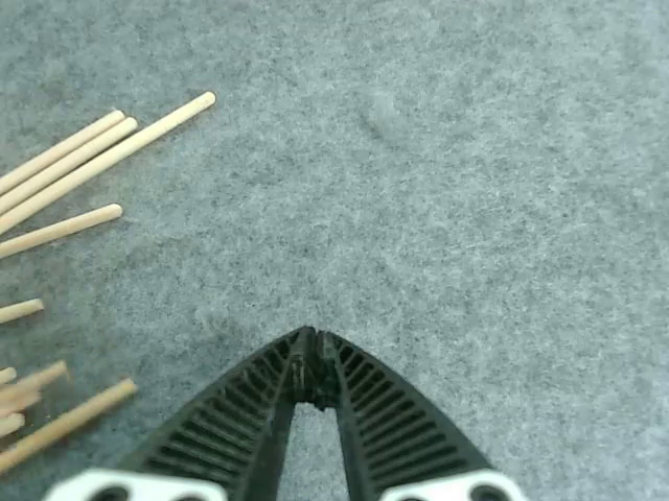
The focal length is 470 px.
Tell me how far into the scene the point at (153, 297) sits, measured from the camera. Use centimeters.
17.2

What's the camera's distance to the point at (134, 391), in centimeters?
16.0

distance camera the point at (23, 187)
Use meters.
0.188

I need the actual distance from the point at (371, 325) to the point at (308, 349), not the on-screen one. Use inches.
1.9

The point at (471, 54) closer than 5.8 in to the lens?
no

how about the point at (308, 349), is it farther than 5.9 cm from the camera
yes

